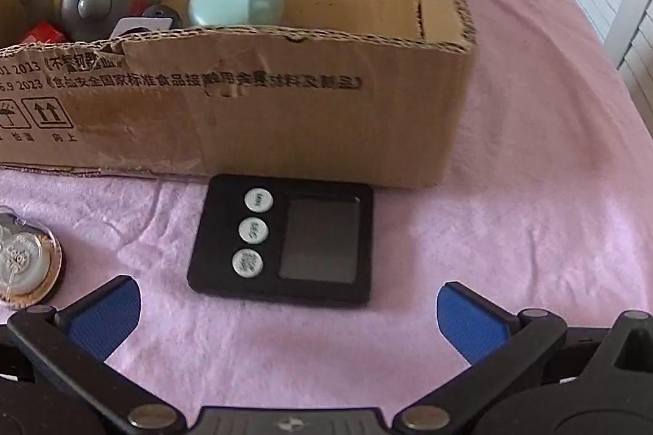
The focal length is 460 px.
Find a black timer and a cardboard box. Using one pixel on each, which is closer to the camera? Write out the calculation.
Black timer: pixel (269, 238), depth ≈ 17.5 cm
Cardboard box: pixel (352, 93), depth ≈ 14.9 cm
Compare the depths: 14.9 < 17.5
Closer: cardboard box
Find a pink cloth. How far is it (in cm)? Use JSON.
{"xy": [555, 210], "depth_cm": 18.2}
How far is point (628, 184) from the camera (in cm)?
18.5
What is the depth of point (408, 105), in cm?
15.0
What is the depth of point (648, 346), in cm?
6.7
